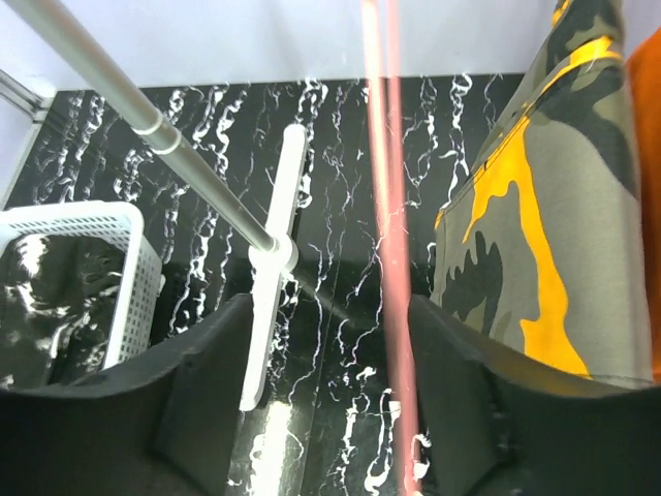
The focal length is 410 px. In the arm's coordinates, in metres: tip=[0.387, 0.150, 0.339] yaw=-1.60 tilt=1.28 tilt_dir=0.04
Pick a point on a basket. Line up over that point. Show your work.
Basket: at (116, 222)
Spot straight below the gripper: (401, 384)
Gap right in the image ≈ -0.329 m
Gap up in the image ≈ 0.190 m
Image right, in the arm's axes = (cos(yaw), sin(yaw)) = (cos(-1.60), sin(-1.60)) = (-0.029, -1.000)
Image up, in the arm's axes = (-sin(yaw), cos(yaw)) = (1.000, -0.029)
Move = gap right × image right + gap up × image up = -0.329 × (-0.029, -1.000) + 0.190 × (1.000, -0.029) = (0.200, 0.323) m
New position = tip + move = (0.387, 0.150) + (0.200, 0.323) = (0.587, 0.473) m
Distance to move = √(0.200² + 0.323²) = 0.380 m
Lined up already (within 0.02 m)? 0.380 ≥ 0.02, so no
